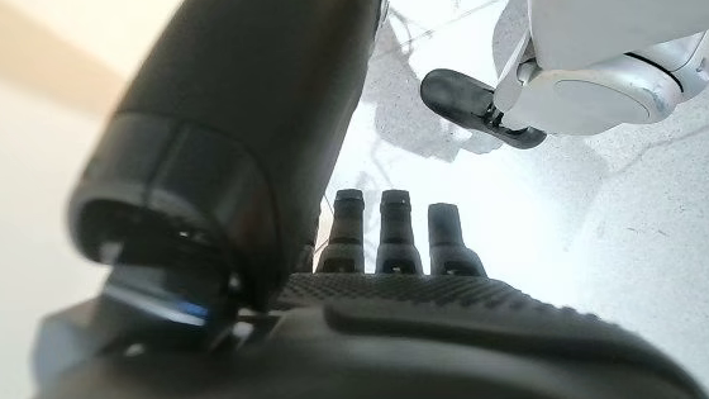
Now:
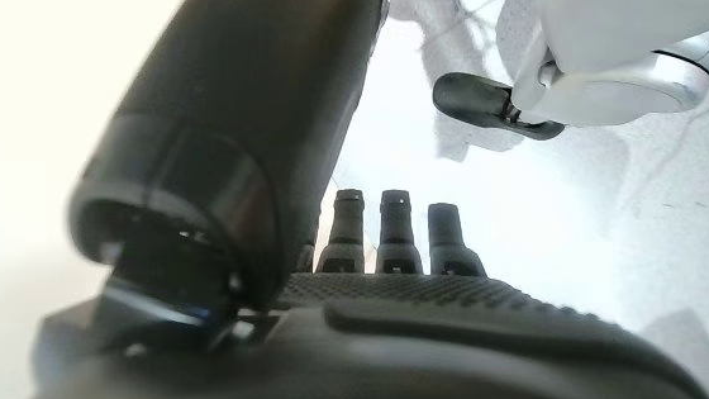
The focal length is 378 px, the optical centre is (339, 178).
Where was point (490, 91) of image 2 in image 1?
[477, 92]
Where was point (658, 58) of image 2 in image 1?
[633, 63]
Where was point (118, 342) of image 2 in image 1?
on the gripper
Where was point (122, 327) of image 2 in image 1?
on the gripper
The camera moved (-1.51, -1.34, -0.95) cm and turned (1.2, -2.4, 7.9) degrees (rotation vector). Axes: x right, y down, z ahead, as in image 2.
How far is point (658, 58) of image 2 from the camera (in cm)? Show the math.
In image 1: (633, 63)
Lens distortion: small
With the camera's turn undone = (633, 63) rotated by (-1.2, 2.4, -7.9) degrees = (638, 27)
Disparity in y = 27 - 58 = -31 px
Pixels from centre = 27 - 178 = -151 px
Depth = (focal length * move down - pixels from centre * move ahead) / disparity = (378 * (-1.34) - (-151) * (-0.95)) / (-31) = (-506.52 - 143.45) / (-31) = -649.97 / (-31) = 21.0 cm
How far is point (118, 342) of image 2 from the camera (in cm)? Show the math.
In image 1: it moves with the camera, so can't triangulate
Depth by eye ≈ 5.3 cm
